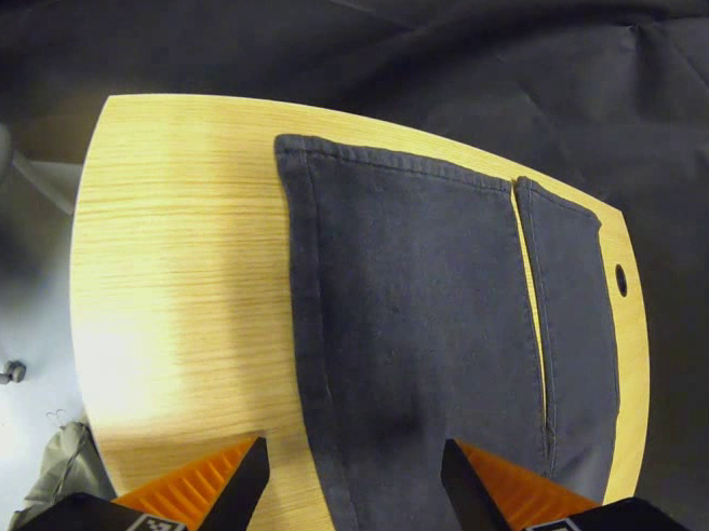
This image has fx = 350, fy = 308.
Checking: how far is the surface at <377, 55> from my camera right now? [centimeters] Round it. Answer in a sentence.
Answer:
The camera is separated from the surface at <377, 55> by 54cm.
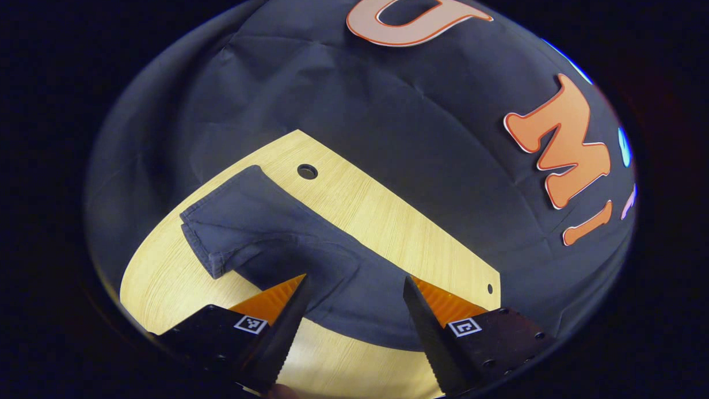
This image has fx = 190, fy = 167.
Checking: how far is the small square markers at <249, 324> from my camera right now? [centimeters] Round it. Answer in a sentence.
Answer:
The camera is separated from the small square markers at <249, 324> by 6cm.
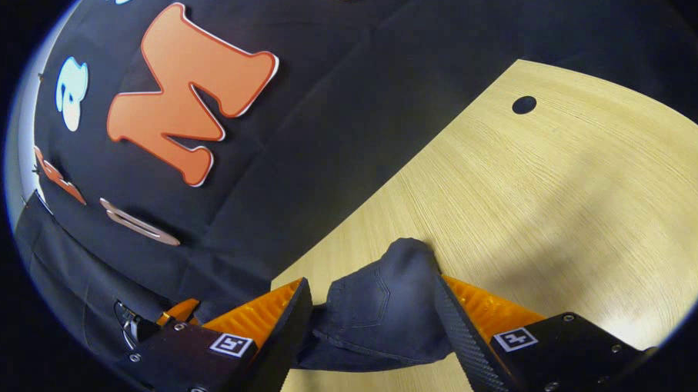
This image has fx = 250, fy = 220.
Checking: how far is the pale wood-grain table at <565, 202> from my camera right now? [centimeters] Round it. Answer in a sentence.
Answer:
The camera is separated from the pale wood-grain table at <565, 202> by 23cm.
